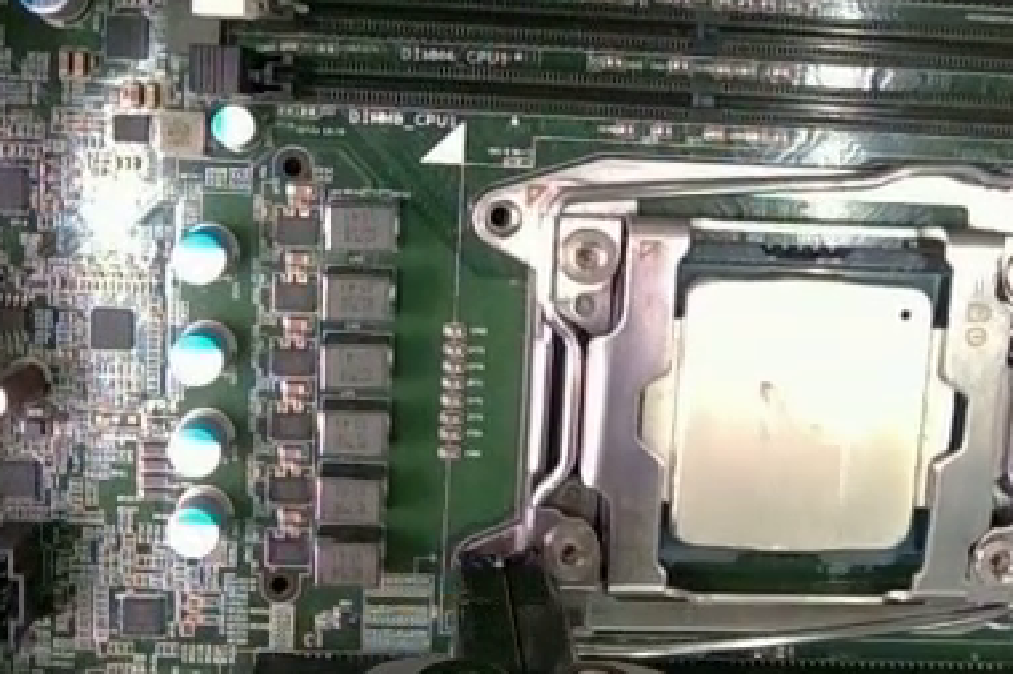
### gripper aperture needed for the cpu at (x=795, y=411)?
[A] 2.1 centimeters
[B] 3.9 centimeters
B

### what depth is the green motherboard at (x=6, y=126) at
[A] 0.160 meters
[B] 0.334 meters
A

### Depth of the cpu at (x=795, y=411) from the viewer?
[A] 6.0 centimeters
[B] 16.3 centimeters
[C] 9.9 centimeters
B

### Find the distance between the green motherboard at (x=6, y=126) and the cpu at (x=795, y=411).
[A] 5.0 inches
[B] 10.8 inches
A

